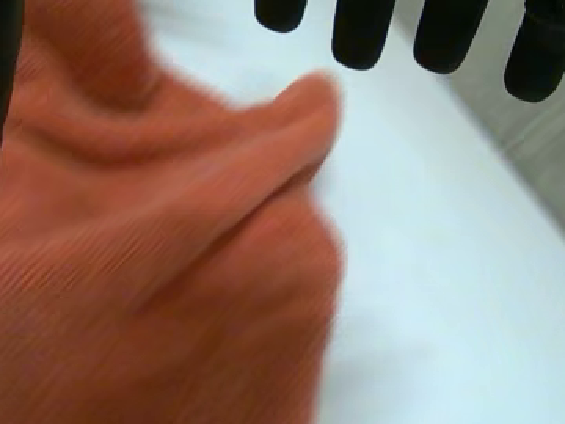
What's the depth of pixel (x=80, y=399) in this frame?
21.7 cm.
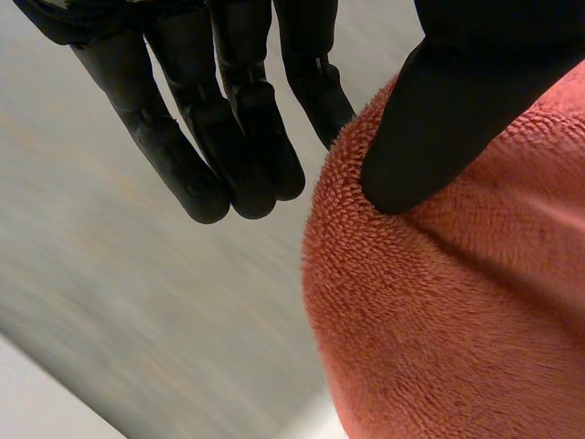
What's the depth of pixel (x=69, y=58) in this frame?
48.8 cm.
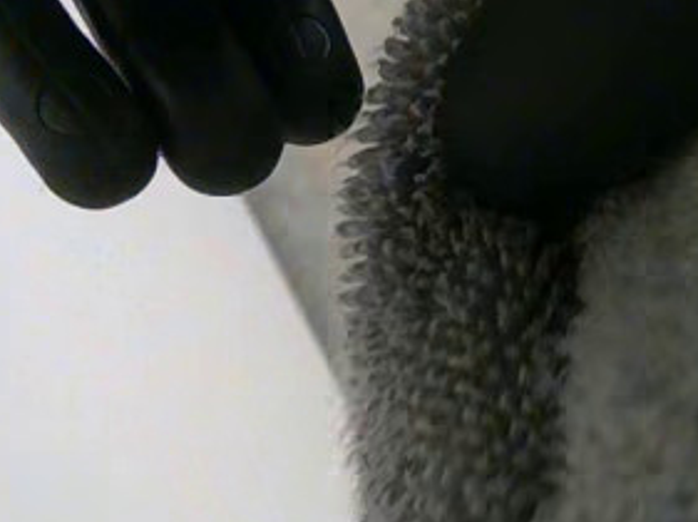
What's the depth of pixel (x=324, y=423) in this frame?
49.9 cm.
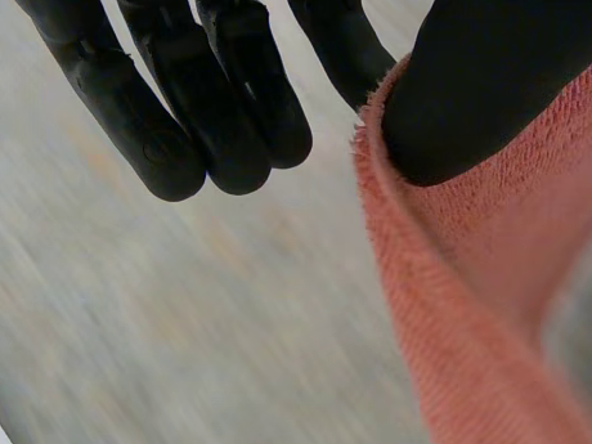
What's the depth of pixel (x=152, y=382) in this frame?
47.7 cm.
